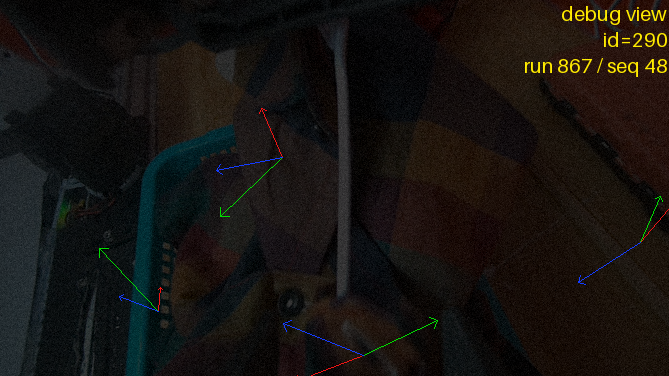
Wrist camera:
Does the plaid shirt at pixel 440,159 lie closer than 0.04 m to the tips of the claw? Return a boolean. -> False
